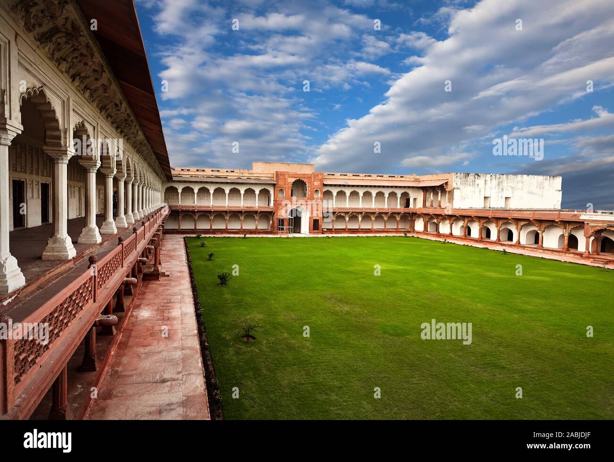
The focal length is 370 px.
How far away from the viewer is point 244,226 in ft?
123

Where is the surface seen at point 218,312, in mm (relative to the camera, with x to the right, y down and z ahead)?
(-2439, 2249, 10273)

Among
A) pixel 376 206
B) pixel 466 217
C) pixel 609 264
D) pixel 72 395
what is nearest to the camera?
pixel 72 395

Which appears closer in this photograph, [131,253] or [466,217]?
[131,253]

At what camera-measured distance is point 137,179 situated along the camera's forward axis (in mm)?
14750

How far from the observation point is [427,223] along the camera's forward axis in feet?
131

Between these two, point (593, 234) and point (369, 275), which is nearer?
point (369, 275)

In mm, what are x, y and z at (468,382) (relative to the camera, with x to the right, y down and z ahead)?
(2820, 2659, 6488)

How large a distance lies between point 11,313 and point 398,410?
498cm

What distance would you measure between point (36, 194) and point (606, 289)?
2010 centimetres

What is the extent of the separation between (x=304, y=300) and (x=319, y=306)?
81cm

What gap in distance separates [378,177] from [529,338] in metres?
33.9

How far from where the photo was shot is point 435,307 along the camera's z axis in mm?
11297

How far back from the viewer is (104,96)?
7.02 metres

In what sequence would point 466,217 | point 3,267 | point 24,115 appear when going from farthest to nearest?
1. point 466,217
2. point 24,115
3. point 3,267

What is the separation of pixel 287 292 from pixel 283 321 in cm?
317

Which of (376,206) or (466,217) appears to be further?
(376,206)

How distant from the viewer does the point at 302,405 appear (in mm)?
5617

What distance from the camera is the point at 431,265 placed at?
19328 mm

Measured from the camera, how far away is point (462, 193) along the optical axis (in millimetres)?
37125

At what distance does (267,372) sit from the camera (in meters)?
6.74

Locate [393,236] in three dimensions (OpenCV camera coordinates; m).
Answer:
(8.83, 0.58, 37.81)

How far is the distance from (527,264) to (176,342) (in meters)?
19.4
